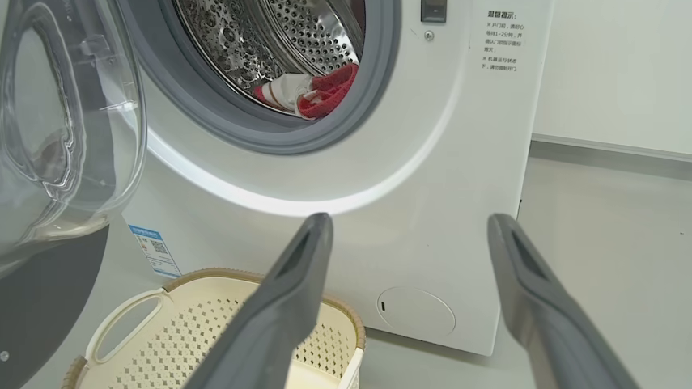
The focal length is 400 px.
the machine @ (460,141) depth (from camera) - 13.7 inches
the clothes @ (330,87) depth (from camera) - 19.4 inches
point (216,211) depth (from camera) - 20.5 inches
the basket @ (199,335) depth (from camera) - 21.0 inches
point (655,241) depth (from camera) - 25.8 inches
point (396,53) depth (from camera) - 13.7 inches
